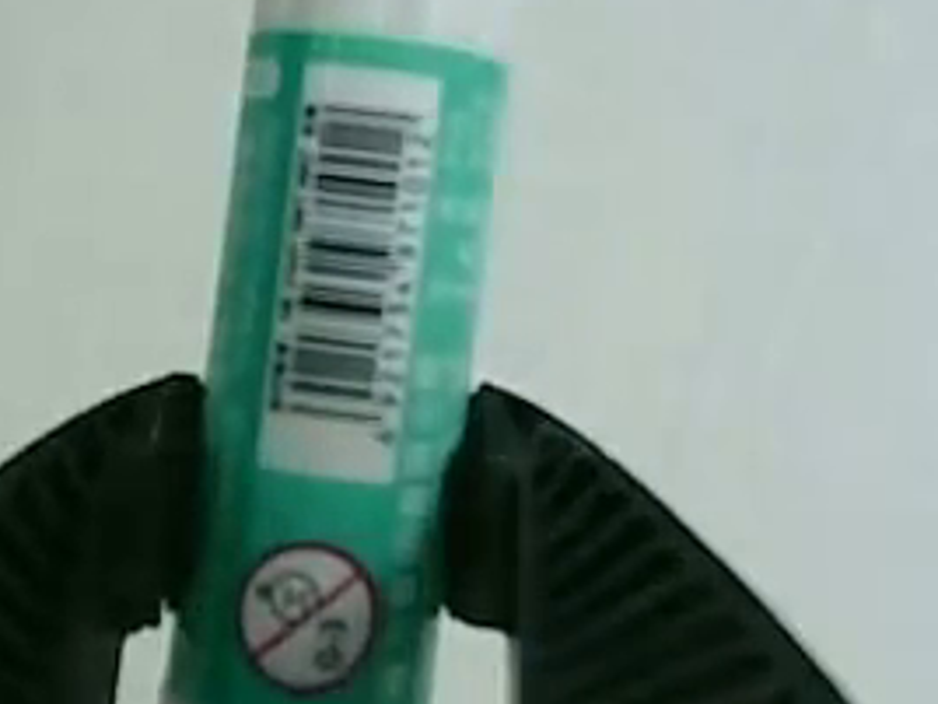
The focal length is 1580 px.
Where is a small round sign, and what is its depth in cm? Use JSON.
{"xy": [306, 597], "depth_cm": 12.2}
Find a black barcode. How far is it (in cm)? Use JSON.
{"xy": [369, 155], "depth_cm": 12.4}
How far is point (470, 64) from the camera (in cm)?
12.6
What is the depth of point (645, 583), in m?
0.105
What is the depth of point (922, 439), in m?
0.288
